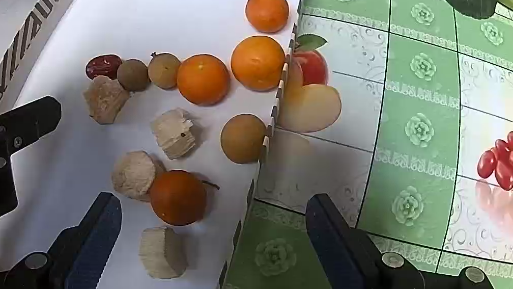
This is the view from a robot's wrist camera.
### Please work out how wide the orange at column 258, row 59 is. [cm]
3.1 centimeters

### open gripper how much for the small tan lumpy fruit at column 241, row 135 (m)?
0.023 meters

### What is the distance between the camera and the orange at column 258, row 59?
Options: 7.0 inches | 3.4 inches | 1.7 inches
7.0 inches

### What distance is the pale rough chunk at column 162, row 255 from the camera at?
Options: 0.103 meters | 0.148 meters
0.148 meters

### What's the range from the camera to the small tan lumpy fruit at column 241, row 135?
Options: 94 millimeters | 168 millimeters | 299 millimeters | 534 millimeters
168 millimeters

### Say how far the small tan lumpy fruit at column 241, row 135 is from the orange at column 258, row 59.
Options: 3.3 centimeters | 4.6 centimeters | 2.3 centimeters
4.6 centimeters

